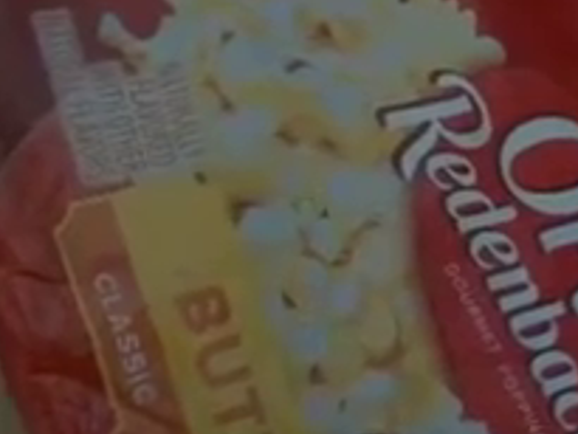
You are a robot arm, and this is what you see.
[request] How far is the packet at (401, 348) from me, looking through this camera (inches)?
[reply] The camera is separated from the packet at (401, 348) by 4.5 inches.
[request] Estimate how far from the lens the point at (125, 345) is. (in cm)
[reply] The depth of the point at (125, 345) is 10.7 centimetres.
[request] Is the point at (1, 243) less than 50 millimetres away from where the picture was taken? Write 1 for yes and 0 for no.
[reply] 0
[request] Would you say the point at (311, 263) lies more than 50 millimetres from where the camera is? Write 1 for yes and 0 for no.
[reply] 1
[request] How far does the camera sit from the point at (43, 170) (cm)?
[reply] The point at (43, 170) appears at a camera distance of 11.2 centimetres.
